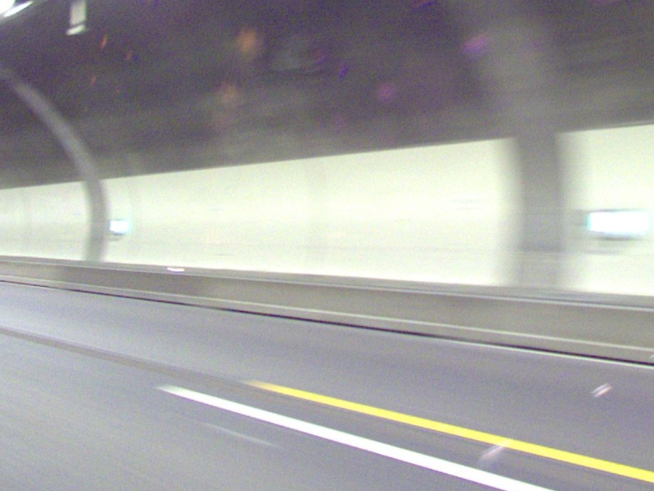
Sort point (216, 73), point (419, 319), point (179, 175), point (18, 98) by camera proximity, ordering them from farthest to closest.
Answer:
point (18, 98), point (179, 175), point (216, 73), point (419, 319)

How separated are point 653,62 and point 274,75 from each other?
9433 millimetres

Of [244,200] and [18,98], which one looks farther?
[18,98]

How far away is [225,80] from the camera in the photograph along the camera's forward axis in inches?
770

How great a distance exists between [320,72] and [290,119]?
2.46 meters

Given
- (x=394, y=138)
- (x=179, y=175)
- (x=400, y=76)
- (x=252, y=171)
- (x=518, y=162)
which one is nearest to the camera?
(x=518, y=162)

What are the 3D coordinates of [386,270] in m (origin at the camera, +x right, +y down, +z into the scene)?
(1.42, 0.56, 17.28)

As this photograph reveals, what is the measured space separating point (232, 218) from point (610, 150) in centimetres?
1248

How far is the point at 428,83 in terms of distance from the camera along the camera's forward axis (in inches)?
593

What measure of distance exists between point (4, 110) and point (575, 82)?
76.9ft

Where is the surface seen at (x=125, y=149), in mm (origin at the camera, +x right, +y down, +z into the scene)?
(-6613, -3139, 25800)

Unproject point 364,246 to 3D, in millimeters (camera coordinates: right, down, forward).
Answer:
(942, 29, 18051)

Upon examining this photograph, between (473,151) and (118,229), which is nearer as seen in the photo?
(473,151)

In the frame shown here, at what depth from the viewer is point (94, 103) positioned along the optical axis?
2482 cm

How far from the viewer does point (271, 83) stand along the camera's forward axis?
18461 mm

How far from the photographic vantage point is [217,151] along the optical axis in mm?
21954

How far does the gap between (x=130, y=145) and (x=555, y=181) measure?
1593cm

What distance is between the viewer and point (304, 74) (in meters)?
16.9

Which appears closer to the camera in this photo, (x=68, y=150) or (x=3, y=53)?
(x=3, y=53)

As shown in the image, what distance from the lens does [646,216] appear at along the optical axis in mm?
12462

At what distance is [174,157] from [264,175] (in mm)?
4230

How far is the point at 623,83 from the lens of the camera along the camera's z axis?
12054 mm

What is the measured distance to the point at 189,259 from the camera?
24.1 m
